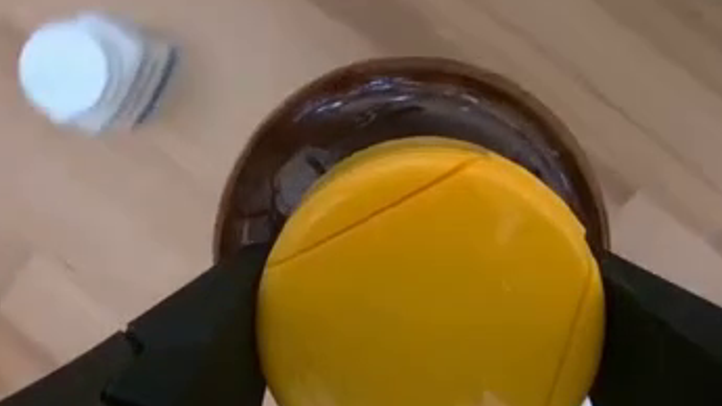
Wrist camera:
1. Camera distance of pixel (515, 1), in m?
It's about 0.351 meters away.
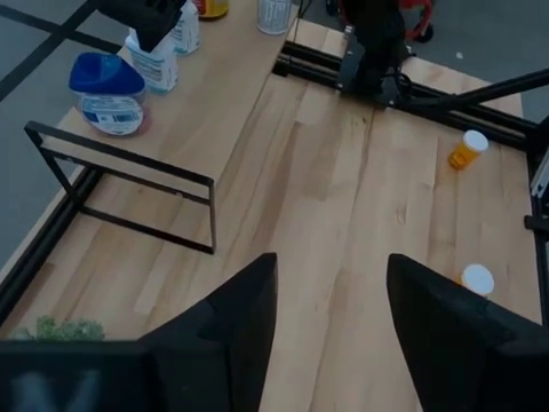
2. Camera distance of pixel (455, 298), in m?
It's about 0.073 meters away.
